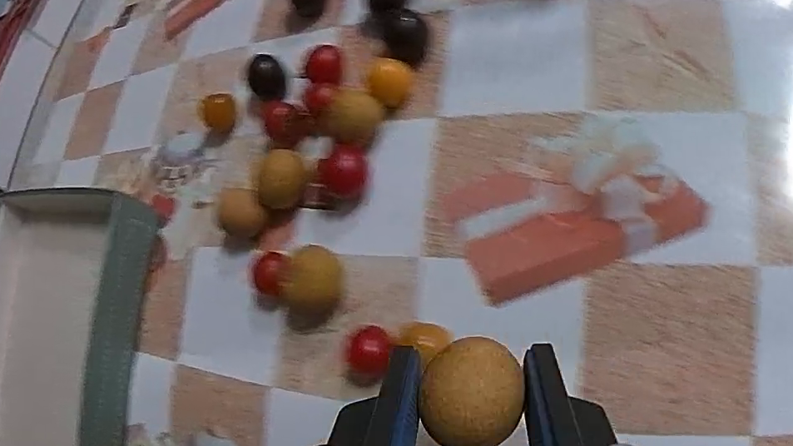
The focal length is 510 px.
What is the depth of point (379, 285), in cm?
21.1
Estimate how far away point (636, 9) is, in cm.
21.4
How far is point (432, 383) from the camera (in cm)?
10.5
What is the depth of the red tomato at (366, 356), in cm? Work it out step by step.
Physical size ≈ 2.0 cm
Edge pixels: (362, 374), (375, 325)
Apparent size = sqrt((375 - 362)^2 + (374 - 325)^2) = 51 px
Depth = focal length * physical size / apparent size = 510 * 2.0 / 51 = 20.0 cm
